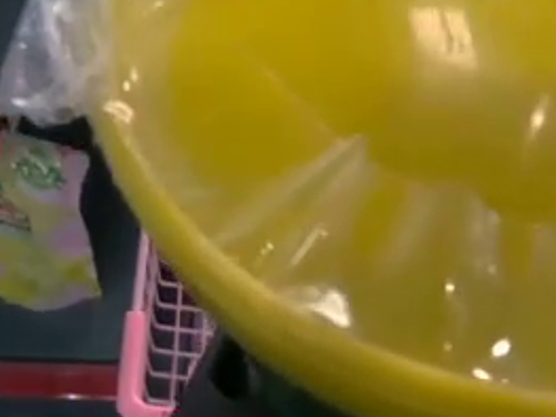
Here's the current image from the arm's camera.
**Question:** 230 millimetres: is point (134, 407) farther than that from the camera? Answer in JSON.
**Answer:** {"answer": true}

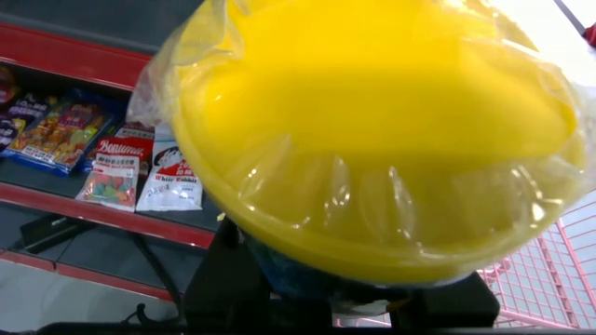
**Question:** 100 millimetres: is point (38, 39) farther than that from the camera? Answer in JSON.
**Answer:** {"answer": true}

